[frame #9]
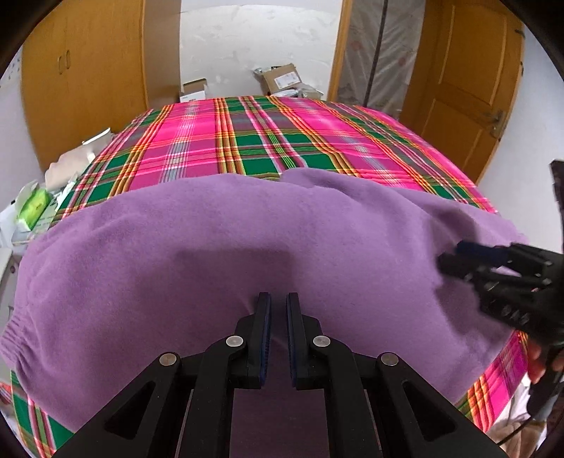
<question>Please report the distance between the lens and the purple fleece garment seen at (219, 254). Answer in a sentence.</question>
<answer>The z-distance from the camera to the purple fleece garment seen at (219, 254) is 13.0 centimetres.</answer>
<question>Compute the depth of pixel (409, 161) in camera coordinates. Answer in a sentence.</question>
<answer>The range from the camera to pixel (409, 161) is 32.6 centimetres.</answer>
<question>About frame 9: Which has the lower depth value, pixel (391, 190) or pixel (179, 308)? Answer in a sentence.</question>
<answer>Between pixel (391, 190) and pixel (179, 308), the one closer to the camera is pixel (179, 308).</answer>
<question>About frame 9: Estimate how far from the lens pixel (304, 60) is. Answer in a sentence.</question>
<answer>The z-distance from the camera to pixel (304, 60) is 100.2 centimetres.</answer>
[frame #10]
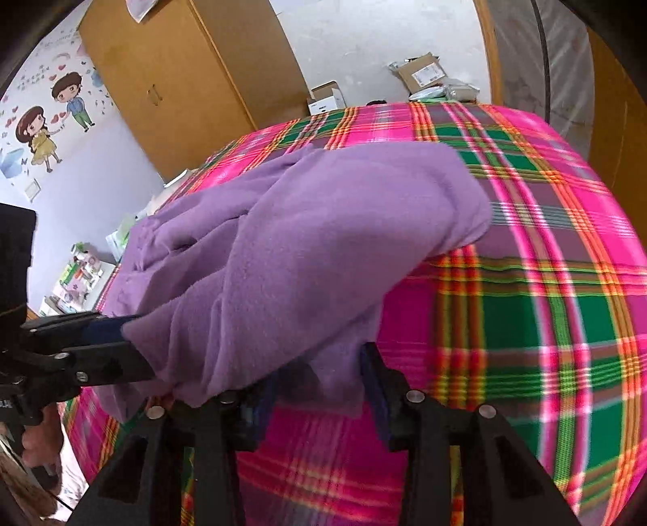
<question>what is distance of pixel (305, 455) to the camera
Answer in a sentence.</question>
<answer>Measured from the camera, pixel (305, 455) is 10.8 centimetres away.</answer>
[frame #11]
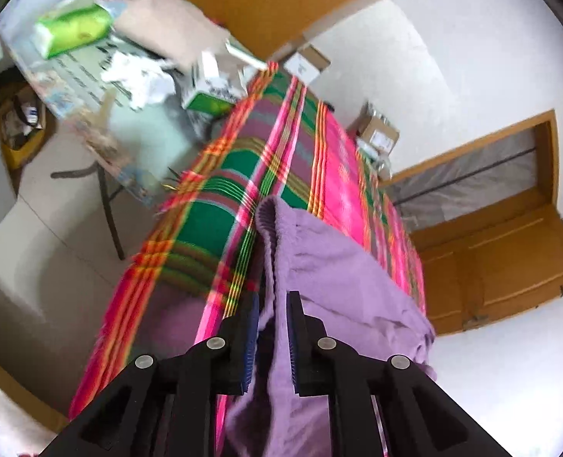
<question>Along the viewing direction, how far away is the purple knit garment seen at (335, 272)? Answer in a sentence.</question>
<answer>The distance from the camera to the purple knit garment seen at (335, 272) comes out to 24.7 centimetres.</answer>
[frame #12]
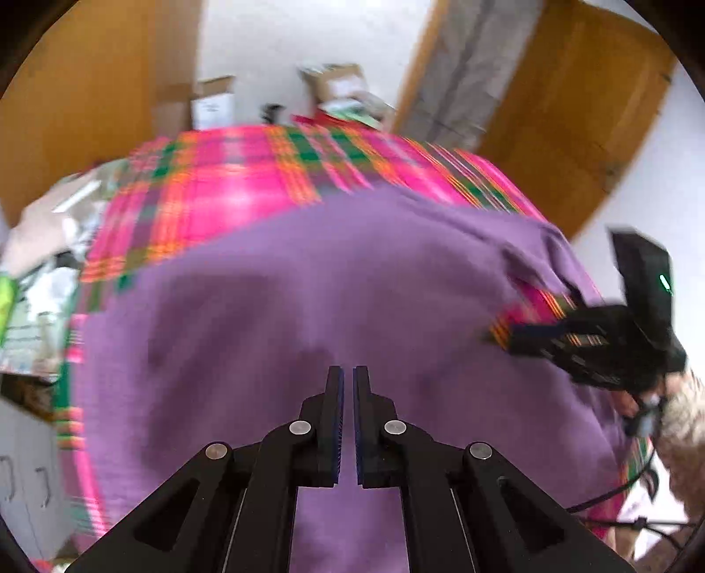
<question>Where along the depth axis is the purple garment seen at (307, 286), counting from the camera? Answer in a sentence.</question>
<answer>The estimated depth of the purple garment seen at (307, 286) from the camera is 20.3 centimetres.</answer>
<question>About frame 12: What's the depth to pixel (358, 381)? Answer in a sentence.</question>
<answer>The estimated depth of pixel (358, 381) from the camera is 11.3 centimetres.</answer>
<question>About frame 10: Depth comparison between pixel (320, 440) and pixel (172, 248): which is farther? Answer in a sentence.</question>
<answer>Of the two, pixel (320, 440) and pixel (172, 248), the farther is pixel (172, 248).</answer>
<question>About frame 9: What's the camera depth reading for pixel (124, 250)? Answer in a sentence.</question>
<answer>Looking through the camera, pixel (124, 250) is about 12.3 centimetres away.</answer>
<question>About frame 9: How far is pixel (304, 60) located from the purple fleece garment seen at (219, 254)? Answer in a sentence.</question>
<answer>Measured point to point, pixel (304, 60) and the purple fleece garment seen at (219, 254) are 144.7 centimetres apart.</answer>
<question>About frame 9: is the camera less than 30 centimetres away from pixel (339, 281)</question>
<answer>yes</answer>
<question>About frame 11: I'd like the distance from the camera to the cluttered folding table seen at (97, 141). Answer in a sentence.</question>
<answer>Judging by eye, the cluttered folding table seen at (97, 141) is 21.1 centimetres from the camera.</answer>
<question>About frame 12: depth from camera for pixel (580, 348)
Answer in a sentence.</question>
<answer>The camera is separated from pixel (580, 348) by 15.4 centimetres.</answer>
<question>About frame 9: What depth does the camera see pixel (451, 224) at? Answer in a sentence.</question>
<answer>Pixel (451, 224) is at a depth of 17.7 centimetres.</answer>
